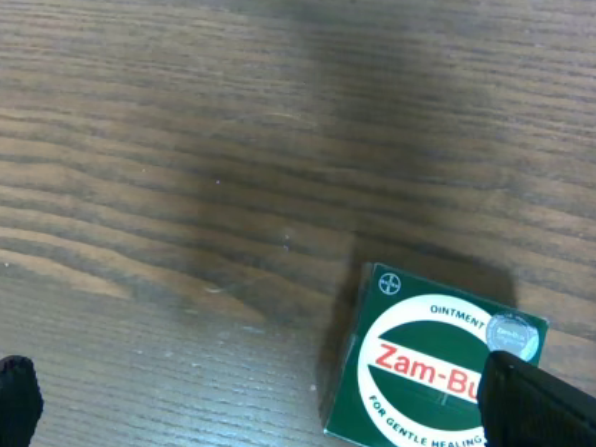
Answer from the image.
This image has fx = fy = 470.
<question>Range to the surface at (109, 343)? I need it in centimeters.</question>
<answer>about 19.1 cm</answer>
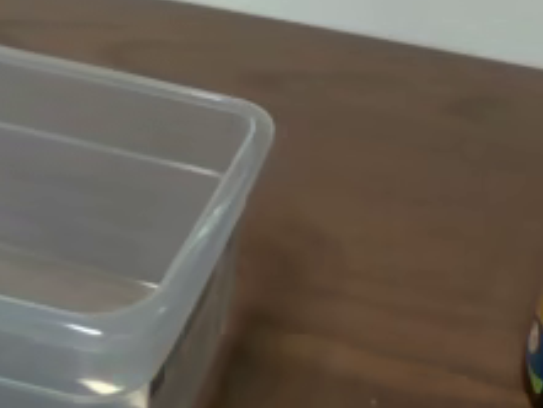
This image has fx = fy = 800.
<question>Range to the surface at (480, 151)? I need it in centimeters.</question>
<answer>about 49.1 cm</answer>
